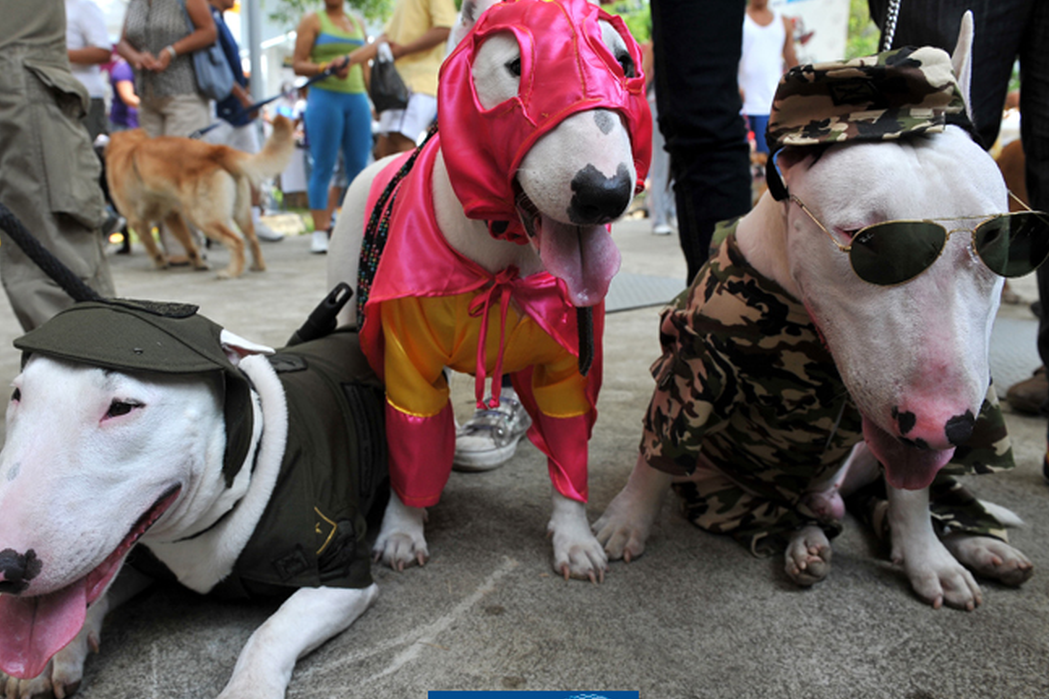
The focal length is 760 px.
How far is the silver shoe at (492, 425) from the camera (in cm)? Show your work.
Edge pixels: (453, 467), (525, 409)
True size across the view ~ 27.0 cm
Size in the image = sqrt((525 - 453)**2 + (467 - 409)**2) = 92 px
Distance = focal length * true size / size in the image = 760 * 27.0 / 92 = 223.0 cm
